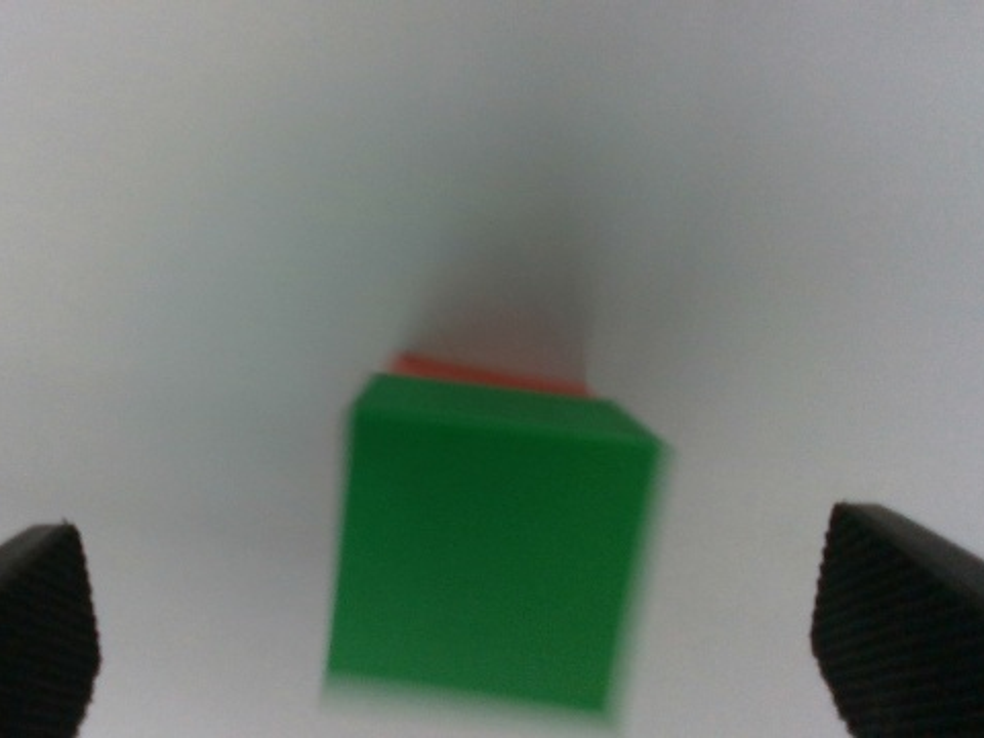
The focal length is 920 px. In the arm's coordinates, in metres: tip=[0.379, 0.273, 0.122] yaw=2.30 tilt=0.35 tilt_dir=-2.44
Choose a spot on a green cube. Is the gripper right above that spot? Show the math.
Green cube: pixel (499, 474)
Where the gripper would land: (454, 573)
Error right in the picture ≈ 0.008 m
Error up in the picture ≈ 0.016 m
Picture right, in the arm's axes = (cos(yaw), sin(yaw)) = (cos(2.30), sin(2.30)) = (-0.666, 0.746)
Picture up, in the arm's axes = (-sin(yaw), cos(yaw)) = (-0.746, -0.666)
Move = error right * picture right + error up * picture up = 0.008 * (-0.666, 0.746) + 0.016 * (-0.746, -0.666) = (-0.017, -0.005) m
Target = tip + move = (0.379, 0.273) + (-0.017, -0.005) = (0.362, 0.268) m
Length of the move = sqrt((-0.017)^2 + (-0.005)^2) = 0.018 m
Lined up (within 0.02 m)? 0.018 < 0.02, so yes
